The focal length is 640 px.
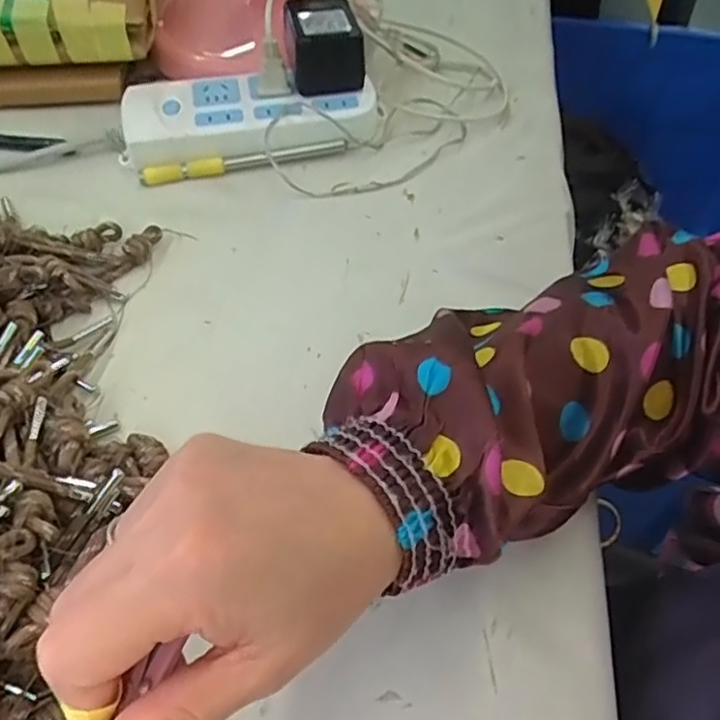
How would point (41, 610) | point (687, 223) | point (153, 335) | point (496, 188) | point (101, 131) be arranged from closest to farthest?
point (41, 610) < point (153, 335) < point (496, 188) < point (101, 131) < point (687, 223)

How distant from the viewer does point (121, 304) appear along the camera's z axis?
39.3 centimetres

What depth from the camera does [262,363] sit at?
0.376 meters

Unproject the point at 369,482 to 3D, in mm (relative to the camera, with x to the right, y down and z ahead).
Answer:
(3, 41, 213)

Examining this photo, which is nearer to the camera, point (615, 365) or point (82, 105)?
point (615, 365)

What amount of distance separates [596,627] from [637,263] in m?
0.163

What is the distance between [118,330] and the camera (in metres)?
0.381

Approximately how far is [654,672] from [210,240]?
13.65 inches

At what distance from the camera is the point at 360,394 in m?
0.268

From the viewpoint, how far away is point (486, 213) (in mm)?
428

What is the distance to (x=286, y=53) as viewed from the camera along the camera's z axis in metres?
0.496

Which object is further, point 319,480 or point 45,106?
point 45,106

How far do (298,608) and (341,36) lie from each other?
1.329 feet

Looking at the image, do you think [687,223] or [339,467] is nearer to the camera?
[339,467]

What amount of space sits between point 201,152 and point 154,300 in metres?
0.132

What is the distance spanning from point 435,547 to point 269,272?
0.241 metres

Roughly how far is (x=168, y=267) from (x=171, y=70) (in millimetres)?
237

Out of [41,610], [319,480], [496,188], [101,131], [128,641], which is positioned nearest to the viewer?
[128,641]

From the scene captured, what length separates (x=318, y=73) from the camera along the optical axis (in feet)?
1.522

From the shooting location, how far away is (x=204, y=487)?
7.36 inches

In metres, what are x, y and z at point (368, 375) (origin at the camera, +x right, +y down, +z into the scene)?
(0.003, 0.007, 0.267)

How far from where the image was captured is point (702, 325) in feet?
0.925

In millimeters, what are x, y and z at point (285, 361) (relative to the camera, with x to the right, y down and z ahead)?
(-43, 1, 376)
